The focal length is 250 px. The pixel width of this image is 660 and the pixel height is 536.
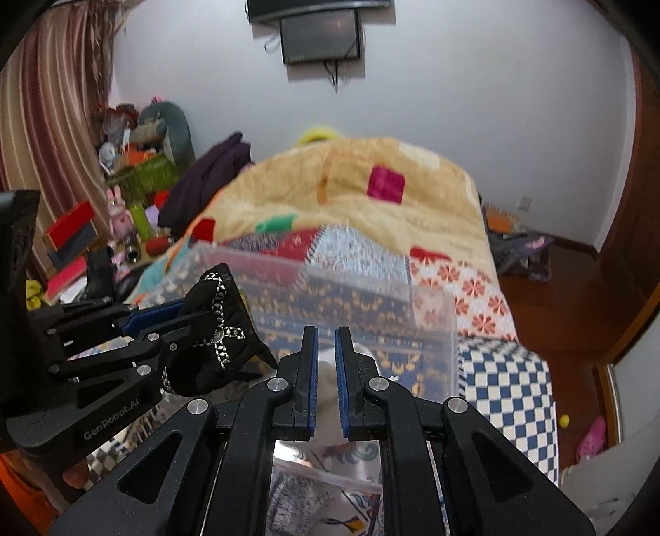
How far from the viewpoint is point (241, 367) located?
5.92 inches

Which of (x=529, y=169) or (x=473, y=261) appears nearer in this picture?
(x=473, y=261)

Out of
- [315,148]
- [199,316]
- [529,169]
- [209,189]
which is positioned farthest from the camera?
[529,169]

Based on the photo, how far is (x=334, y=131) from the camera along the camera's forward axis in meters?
1.26

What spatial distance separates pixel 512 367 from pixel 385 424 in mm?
247

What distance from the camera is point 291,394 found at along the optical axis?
75mm

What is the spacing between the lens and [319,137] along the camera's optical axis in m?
1.30

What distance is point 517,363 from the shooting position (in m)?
0.21

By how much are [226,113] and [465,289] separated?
1.61 metres

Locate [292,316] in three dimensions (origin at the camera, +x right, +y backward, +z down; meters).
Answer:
(-0.033, -0.275, 0.047)

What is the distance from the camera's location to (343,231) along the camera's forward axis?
42.7cm

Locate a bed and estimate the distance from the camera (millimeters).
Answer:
(487, 297), 351 millimeters

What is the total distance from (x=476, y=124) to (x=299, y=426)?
4.948ft

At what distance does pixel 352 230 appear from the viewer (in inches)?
16.98

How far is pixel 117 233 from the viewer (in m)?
0.85

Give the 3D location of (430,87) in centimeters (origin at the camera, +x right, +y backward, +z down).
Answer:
(54.8, -95.3, -94.8)

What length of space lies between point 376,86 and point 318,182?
912 mm

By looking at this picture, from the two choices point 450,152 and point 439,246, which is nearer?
point 439,246
